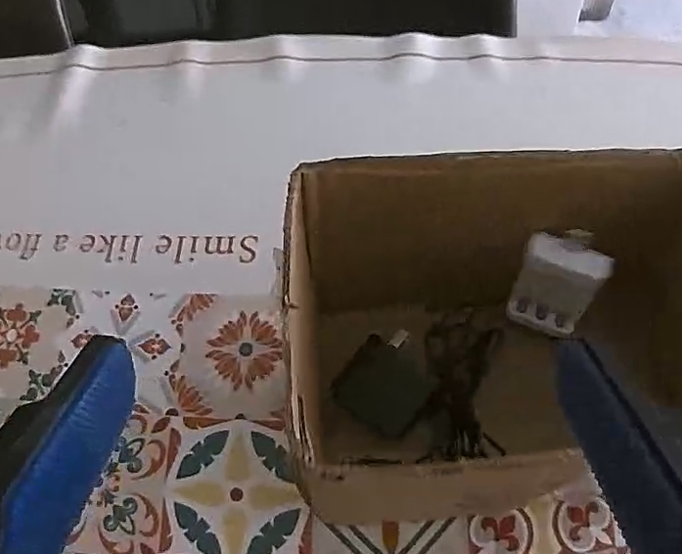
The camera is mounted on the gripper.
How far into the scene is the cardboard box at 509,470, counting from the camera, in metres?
approx. 0.212 m
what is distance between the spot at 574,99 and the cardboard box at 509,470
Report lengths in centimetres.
approx. 42.4 cm
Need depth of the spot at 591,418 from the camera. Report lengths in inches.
approx. 4.2 in
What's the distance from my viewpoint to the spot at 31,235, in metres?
approx. 0.456 m
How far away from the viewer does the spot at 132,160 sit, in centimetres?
approx. 49.7 cm
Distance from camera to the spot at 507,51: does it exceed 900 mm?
no
